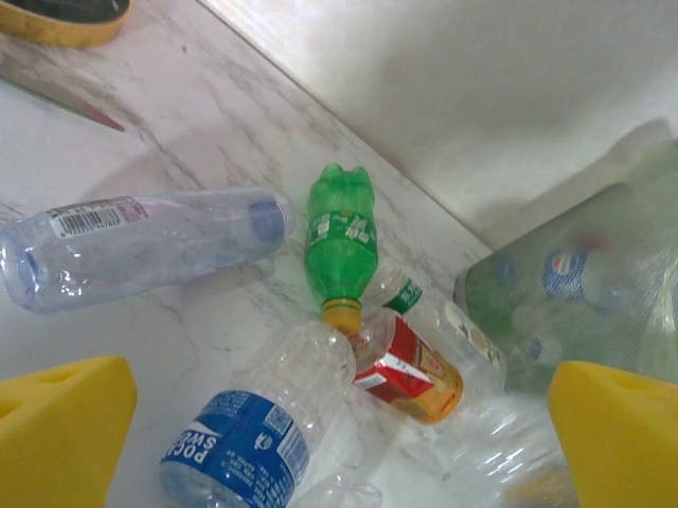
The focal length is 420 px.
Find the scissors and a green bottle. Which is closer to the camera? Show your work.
Scissors: pixel (22, 82), depth: about 25.7 cm
Green bottle: pixel (342, 258), depth: about 33.1 cm
Compare the depths: 25.7 < 33.1
Closer to the camera: scissors
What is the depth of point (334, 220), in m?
0.34
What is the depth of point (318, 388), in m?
0.24
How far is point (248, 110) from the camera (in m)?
0.41
